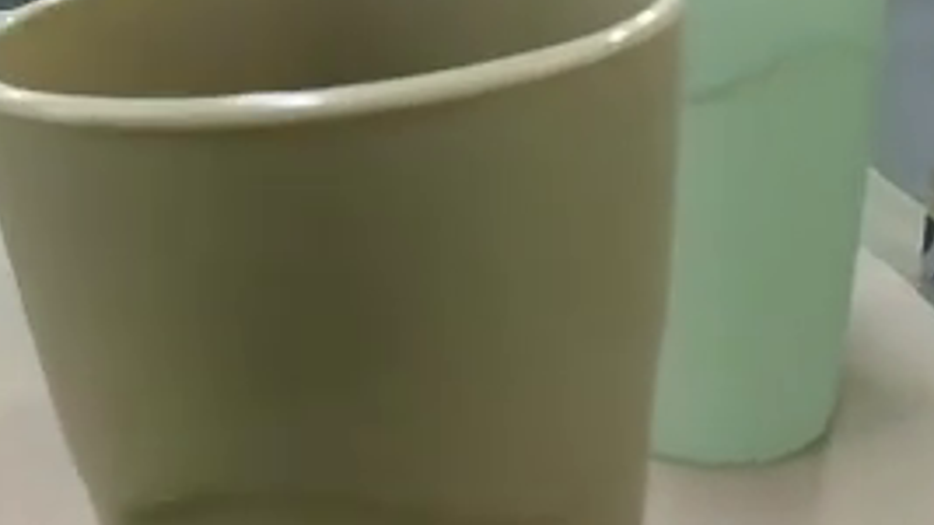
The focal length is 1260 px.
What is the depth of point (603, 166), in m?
0.117
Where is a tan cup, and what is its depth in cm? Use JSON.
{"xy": [330, 197], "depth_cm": 10.9}
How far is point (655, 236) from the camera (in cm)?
12.7
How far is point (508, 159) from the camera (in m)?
0.111
